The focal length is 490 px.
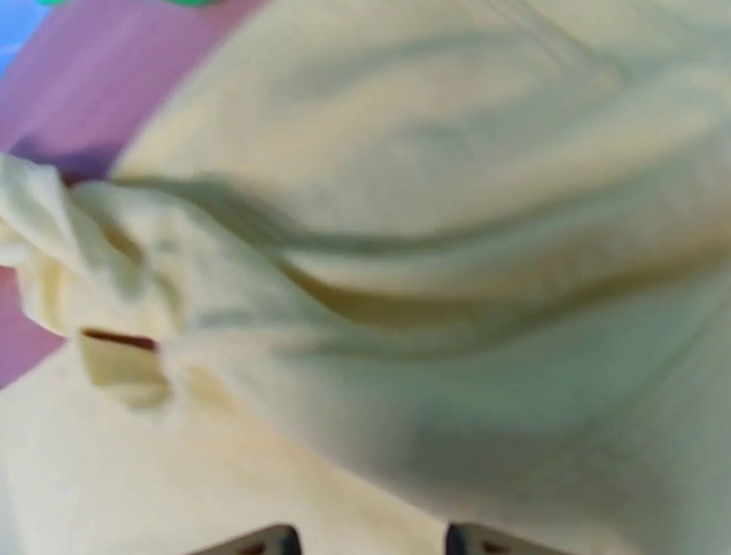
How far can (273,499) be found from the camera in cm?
17.7

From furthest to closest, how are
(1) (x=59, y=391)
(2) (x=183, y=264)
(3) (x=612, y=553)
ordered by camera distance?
(1) (x=59, y=391), (2) (x=183, y=264), (3) (x=612, y=553)

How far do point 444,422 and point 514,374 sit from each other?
0.080 feet

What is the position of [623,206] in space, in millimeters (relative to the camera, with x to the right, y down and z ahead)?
(78, -22, 129)

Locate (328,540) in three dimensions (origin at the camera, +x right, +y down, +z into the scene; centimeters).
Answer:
(-1.4, 9.9, 16.3)

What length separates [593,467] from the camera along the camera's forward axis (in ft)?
0.392

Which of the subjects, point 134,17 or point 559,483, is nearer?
point 559,483

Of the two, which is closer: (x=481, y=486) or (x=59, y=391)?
(x=481, y=486)

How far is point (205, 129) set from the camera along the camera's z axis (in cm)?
21.7

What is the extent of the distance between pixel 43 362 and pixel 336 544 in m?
0.257

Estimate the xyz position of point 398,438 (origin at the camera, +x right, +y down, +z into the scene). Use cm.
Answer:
(1.0, 4.6, 13.5)

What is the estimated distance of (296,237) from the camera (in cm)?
18.2

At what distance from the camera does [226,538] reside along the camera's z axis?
0.617 feet

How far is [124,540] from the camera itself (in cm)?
22.7

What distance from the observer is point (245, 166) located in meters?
0.200

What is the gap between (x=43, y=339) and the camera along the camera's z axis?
28.6cm

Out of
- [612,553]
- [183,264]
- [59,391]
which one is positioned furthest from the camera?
[59,391]

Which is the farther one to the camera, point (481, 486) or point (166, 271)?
point (166, 271)

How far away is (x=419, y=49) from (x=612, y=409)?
0.464ft

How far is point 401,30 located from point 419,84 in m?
0.029

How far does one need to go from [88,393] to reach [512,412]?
9.53 inches

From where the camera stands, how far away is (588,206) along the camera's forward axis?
5.28 inches

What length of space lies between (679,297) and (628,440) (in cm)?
4.5
